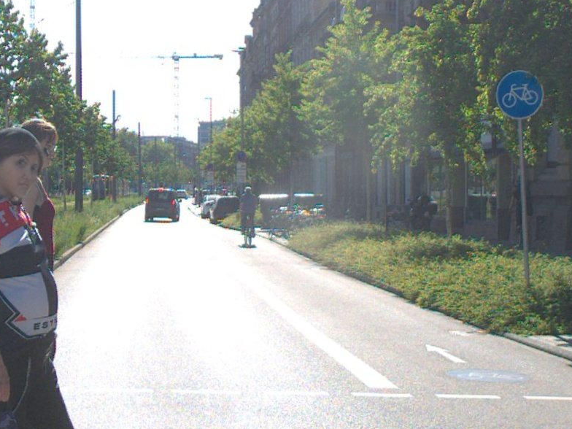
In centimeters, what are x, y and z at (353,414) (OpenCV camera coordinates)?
(49, 138, 870)

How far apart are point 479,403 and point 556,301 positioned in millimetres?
6044

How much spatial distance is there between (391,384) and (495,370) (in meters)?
1.53

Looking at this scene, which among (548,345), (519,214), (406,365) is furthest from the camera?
(519,214)

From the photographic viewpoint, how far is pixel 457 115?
25.9 m

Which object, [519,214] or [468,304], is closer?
[468,304]

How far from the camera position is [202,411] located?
8539mm

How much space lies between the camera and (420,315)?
1660 cm

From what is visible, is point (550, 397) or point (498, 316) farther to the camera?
point (498, 316)

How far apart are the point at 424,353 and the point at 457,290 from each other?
18.4 ft

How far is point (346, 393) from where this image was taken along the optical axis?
9.50 m

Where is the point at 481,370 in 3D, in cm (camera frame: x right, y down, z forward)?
(179, 137, 1111)

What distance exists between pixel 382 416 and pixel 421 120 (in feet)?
62.7

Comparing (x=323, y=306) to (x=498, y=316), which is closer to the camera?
(x=498, y=316)

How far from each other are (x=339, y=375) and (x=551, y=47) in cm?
692

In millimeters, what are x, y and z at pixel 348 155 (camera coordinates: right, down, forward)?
(3422, -3139, 66026)

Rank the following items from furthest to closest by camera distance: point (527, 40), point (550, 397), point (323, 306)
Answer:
point (323, 306) > point (527, 40) > point (550, 397)

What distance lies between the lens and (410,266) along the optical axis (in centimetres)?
2203

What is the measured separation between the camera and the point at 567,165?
3111cm

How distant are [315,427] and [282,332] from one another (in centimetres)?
594

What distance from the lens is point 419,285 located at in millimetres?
19205

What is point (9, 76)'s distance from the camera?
82.6 ft

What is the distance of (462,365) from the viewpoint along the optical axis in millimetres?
11559
